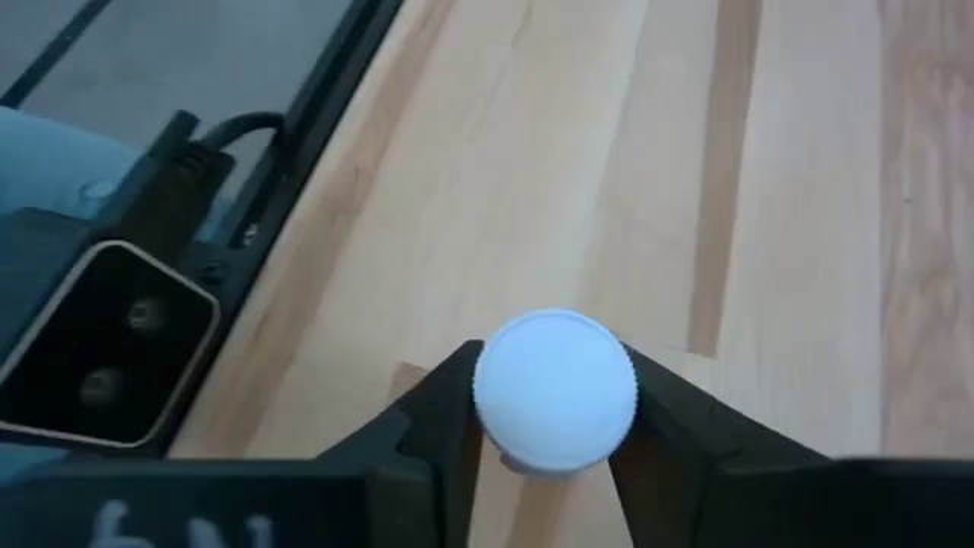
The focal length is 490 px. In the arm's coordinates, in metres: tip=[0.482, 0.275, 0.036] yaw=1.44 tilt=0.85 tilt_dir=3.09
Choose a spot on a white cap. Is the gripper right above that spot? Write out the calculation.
White cap: at (554, 388)
Where the gripper would land: (542, 362)
Gap right in the picture: about 0.001 m
Gap up in the picture: about -0.014 m
Picture right, in the arm's axes = (cos(yaw), sin(yaw)) = (cos(1.44), sin(1.44)) = (0.130, 0.991)
Picture up, in the arm's axes = (-sin(yaw), cos(yaw)) = (-0.991, 0.130)
Move = gap right * picture right + gap up * picture up = 0.001 * (0.130, 0.991) + (-0.014) * (-0.991, 0.130) = (0.014, -0.001) m
Target = tip + move = (0.482, 0.275) + (0.014, -0.001) = (0.496, 0.274) m
Distance to move = sqrt(0.014^2 + (-0.001)^2) = 0.014 m
Lined up (within 0.02 m)? 0.014 < 0.02, so yes
